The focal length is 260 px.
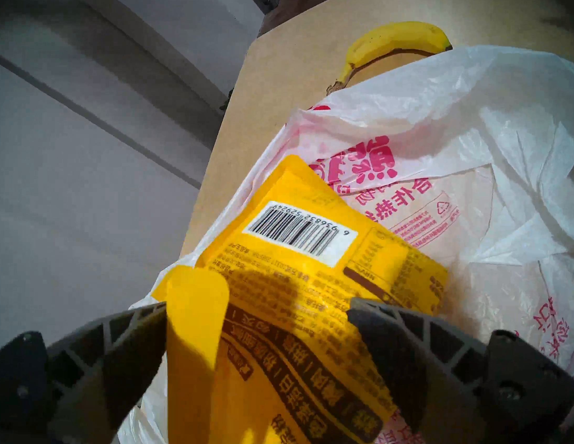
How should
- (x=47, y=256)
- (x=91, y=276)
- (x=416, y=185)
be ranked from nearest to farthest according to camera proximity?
1. (x=416, y=185)
2. (x=47, y=256)
3. (x=91, y=276)

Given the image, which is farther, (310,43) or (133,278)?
(133,278)

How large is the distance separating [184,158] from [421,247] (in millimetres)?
1757

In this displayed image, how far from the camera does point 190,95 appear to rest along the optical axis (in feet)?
5.90

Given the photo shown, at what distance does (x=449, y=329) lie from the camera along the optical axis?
0.07 meters

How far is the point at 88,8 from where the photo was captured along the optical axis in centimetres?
116.4

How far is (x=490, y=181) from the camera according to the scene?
0.571ft

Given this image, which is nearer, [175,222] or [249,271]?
[249,271]

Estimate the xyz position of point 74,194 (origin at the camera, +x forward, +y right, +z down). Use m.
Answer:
(0.961, -0.916, -0.128)

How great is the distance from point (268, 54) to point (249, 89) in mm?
97

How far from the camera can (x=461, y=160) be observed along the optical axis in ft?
0.63

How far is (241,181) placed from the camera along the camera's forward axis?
0.35m

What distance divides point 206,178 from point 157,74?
1.67m

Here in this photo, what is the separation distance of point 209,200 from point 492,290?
0.34 metres

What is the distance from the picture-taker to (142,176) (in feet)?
4.08

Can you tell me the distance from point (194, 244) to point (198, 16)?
6.834 ft

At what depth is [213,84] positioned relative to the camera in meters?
1.72

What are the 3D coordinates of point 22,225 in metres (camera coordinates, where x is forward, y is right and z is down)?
(0.872, -1.152, 0.006)

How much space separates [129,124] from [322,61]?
1455mm

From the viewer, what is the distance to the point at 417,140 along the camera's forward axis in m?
0.21

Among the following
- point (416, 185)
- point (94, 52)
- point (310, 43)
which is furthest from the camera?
point (94, 52)

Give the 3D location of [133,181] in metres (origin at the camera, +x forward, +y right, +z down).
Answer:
(1.197, -0.767, -0.211)

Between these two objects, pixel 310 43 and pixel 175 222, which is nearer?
pixel 310 43
